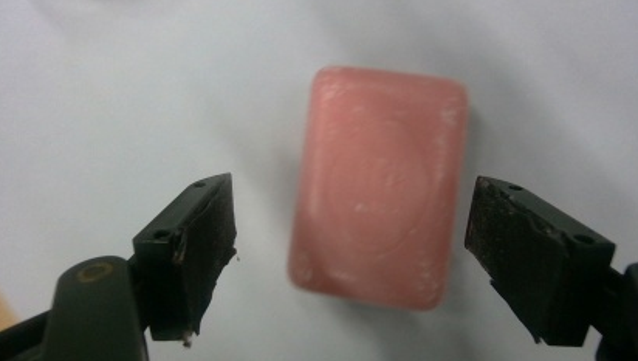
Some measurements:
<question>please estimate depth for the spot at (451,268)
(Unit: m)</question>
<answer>0.134</answer>
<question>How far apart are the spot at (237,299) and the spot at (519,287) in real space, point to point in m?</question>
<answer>0.105</answer>
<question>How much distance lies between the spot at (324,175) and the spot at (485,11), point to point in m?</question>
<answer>0.096</answer>
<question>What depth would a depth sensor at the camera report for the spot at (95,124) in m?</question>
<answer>0.145</answer>
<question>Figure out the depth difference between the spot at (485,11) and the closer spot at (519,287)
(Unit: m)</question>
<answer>0.056</answer>
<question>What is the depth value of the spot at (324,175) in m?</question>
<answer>0.108</answer>
